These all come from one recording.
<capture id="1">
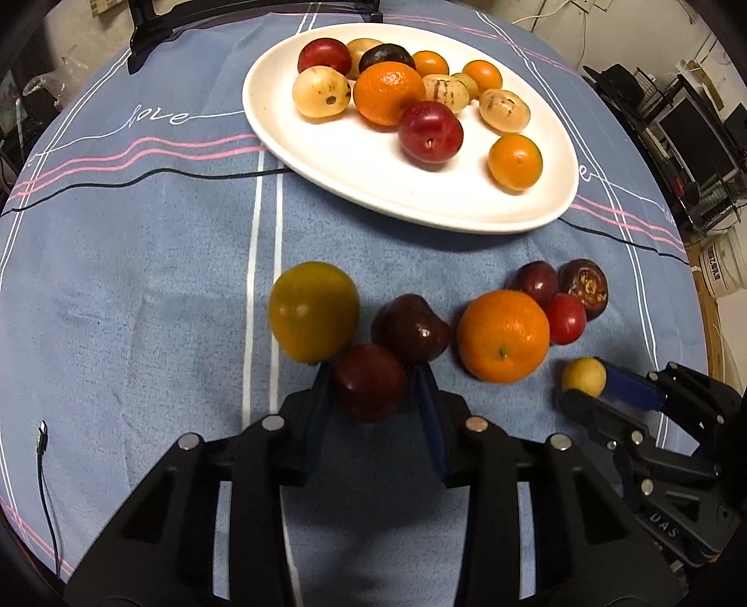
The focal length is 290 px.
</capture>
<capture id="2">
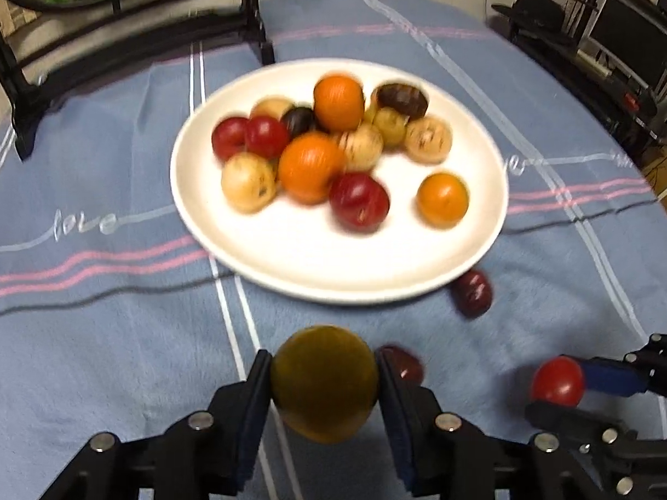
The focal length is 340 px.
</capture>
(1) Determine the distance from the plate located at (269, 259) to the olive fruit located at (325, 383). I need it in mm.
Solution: About 122 millimeters.
